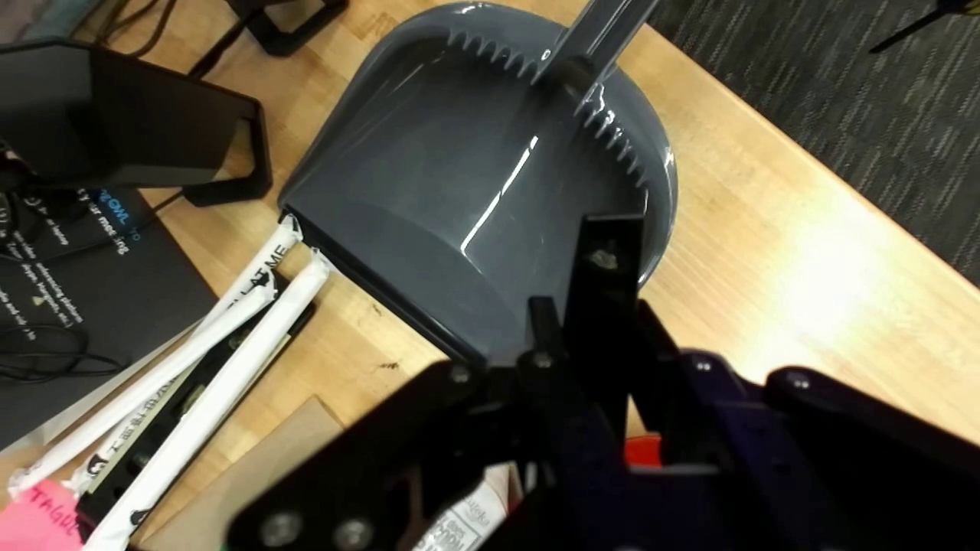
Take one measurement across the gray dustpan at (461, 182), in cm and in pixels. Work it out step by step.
Actual size ≈ 25.3 cm
Edge pixels: (286, 187), (676, 178)
Apparent size = √((676 − 286)² + (187 − 178)²) = 390 px
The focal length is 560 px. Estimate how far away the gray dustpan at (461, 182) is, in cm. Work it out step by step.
Distance = focal length × actual size ÷ apparent size = 560 × 25.3 ÷ 390 = 36.3 cm
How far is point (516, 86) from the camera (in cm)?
37.7
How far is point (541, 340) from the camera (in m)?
0.14
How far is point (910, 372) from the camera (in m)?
0.37
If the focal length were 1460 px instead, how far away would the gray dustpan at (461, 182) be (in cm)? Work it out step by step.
Distance = focal length × actual size ÷ apparent size = 1460 × 25.3 ÷ 390 = 94.7 cm
